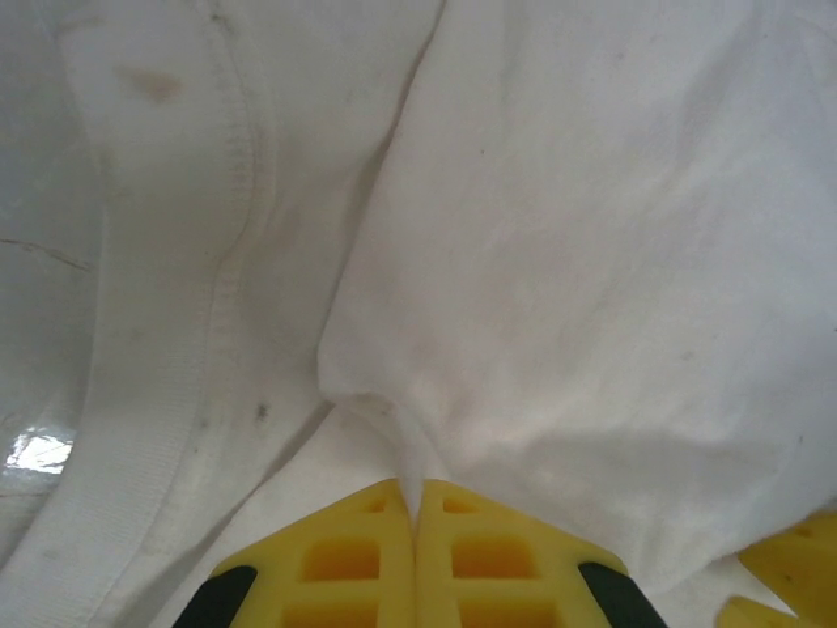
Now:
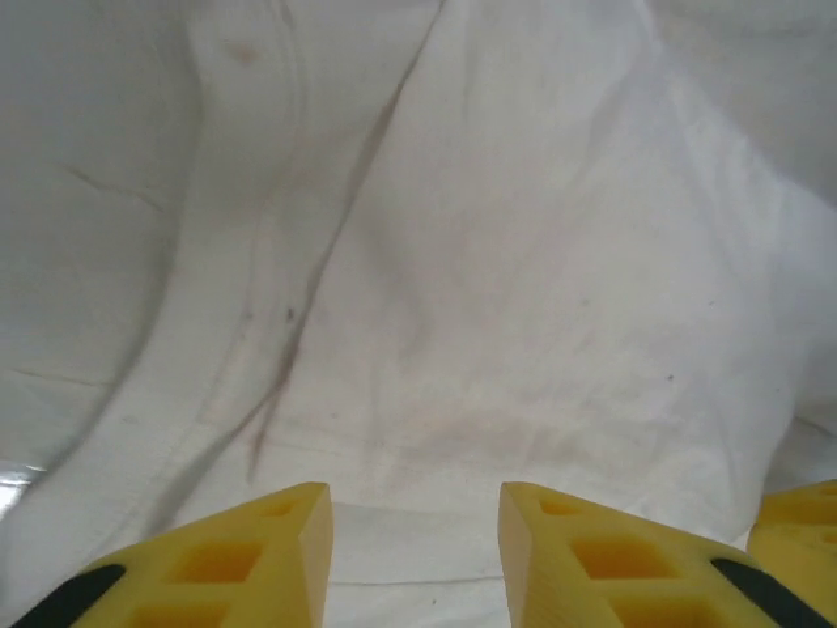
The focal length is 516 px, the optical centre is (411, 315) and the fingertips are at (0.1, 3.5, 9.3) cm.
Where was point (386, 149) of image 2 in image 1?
[390, 182]
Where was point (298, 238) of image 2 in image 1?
[271, 315]
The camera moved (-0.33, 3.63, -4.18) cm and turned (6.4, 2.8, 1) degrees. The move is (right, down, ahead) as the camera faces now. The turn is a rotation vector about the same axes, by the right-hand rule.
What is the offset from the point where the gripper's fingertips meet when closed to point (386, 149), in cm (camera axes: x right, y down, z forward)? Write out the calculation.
In image 1: (390, 182)
Lens distortion: small
With the camera's turn undone = (390, 182) rotated by (-6.4, -2.8, -1) degrees = (364, 242)
Disparity in y = 242 - 149 = 93 px
Pixels from centre = 242 - 315 = -73 px
Depth = (focal length * move down - pixels from centre * move ahead) / disparity = (516 * 3.63 - (-73) * (-4.18)) / 93 = (1873.08 - 305.14) / 93 = 1567.94 / 93 = 16.9 cm
Right of the camera = (x - centre x) * depth / focal length = (386 - 411) * 16.9 / 516 = -0.8 cm
Down from the camera = (y - centre y) * depth / focal length = (149 - 315) * 16.9 / 516 = -5.4 cm
Offset = (right, down, depth) - fingertips = (-0.8, -5.4, 16.9) - (0.1, 3.5, 9.3) = (-0.9, -8.9, 7.6) cm
Is that point where the fingertips would close? no
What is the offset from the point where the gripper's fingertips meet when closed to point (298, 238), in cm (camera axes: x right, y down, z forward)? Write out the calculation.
In image 1: (271, 315)
Lens distortion: small
With the camera's turn undone = (271, 315) rotated by (-6.4, -2.8, -1) degrees = (243, 376)
Disparity in y = 376 - 238 = 138 px
Pixels from centre = 376 - 315 = 61 px
Depth = (focal length * move down - pixels from centre * move ahead) / disparity = (516 * 3.63 - 61 * (-4.18)) / 138 = (1873.08 - (-254.98)) / 138 = 2128.06 / 138 = 15.4 cm
Right of the camera = (x - centre x) * depth / focal length = (298 - 411) * 15.4 / 516 = -3.4 cm
Down from the camera = (y - centre y) * depth / focal length = (238 - 315) * 15.4 / 516 = -2.3 cm
Offset = (right, down, depth) - fingertips = (-3.4, -2.3, 15.4) - (0.1, 3.5, 9.3) = (-3.5, -5.8, 6.1) cm
Is that point where the fingertips would close? no
